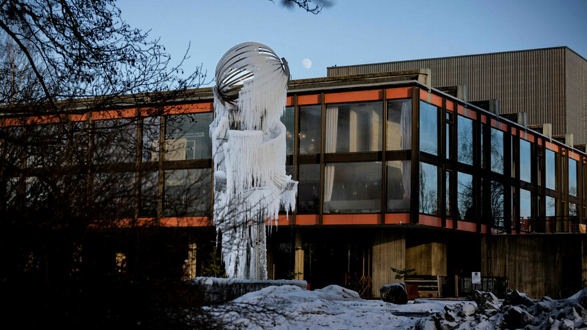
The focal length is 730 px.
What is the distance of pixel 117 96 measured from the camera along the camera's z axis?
11.4 metres

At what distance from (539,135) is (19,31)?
1695 inches

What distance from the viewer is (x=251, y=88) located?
2266cm

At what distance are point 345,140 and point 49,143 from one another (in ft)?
105

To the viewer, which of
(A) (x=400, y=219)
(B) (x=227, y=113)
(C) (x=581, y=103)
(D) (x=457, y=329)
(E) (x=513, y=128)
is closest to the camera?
(D) (x=457, y=329)

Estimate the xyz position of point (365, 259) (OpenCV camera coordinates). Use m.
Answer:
(3.92, 5.17, 39.94)

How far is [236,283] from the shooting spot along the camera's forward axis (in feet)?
61.0

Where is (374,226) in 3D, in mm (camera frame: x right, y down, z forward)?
(4256, 3223, 38406)

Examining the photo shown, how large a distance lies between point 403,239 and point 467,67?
32.7m

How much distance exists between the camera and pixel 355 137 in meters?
39.5

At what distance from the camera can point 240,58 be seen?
904 inches

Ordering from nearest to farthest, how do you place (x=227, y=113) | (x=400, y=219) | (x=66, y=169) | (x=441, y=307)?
(x=66, y=169)
(x=441, y=307)
(x=227, y=113)
(x=400, y=219)

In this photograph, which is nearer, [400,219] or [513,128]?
[400,219]

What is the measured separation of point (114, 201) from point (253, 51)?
15905mm

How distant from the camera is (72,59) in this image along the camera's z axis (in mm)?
11273

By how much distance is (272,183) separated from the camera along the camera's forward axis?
22.8 m

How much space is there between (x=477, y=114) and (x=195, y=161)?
16744mm

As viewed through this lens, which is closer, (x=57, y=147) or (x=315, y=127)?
(x=57, y=147)

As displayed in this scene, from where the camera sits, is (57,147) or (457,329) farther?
(457,329)

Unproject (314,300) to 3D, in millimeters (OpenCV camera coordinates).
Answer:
(484, 3119, 16844)

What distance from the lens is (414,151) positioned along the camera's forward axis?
38062 mm

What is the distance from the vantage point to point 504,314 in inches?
474

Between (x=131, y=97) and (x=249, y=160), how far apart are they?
35.5 ft
